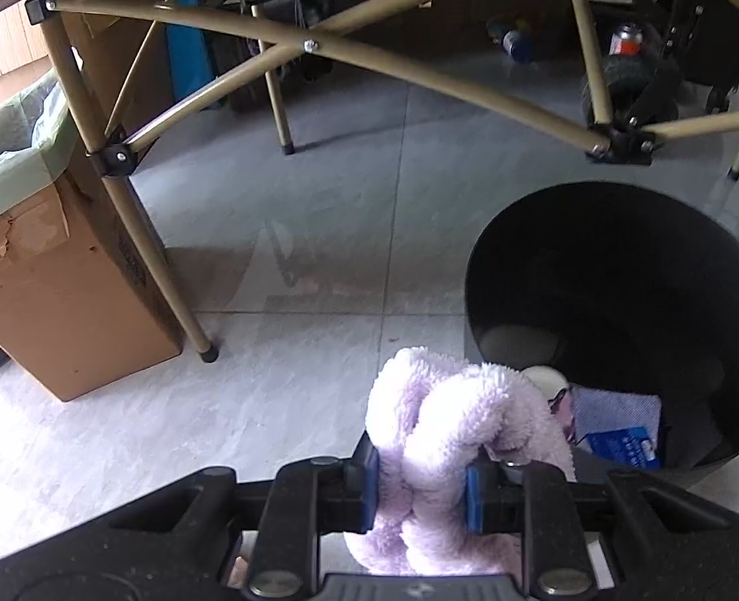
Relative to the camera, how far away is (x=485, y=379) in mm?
122

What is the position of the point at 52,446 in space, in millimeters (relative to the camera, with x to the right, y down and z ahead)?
(-437, 190, 550)

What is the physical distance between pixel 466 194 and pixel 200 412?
1.622 feet

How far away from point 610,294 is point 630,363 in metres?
0.086

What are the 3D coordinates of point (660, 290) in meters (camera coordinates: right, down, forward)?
(0.243, -0.010, 0.363)

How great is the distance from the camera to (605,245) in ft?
1.193

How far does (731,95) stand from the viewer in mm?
881

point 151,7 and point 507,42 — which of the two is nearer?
point 151,7

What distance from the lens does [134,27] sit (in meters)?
0.774

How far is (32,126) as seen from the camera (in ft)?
1.640

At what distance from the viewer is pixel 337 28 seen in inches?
10.57

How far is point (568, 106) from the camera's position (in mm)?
878

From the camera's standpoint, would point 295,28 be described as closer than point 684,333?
Yes

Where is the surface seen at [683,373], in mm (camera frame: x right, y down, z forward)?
(274, 63, 368)

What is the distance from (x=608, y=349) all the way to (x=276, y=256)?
0.463 metres

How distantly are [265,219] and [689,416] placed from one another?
637 mm

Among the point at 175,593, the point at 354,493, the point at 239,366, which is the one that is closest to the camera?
the point at 175,593

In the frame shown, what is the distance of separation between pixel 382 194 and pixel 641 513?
716 mm

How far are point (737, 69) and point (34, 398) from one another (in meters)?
1.419

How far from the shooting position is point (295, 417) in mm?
545

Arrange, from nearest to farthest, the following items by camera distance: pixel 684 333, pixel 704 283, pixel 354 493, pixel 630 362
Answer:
1. pixel 354 493
2. pixel 704 283
3. pixel 684 333
4. pixel 630 362

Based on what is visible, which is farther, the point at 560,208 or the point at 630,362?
the point at 630,362

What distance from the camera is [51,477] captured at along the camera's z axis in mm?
523
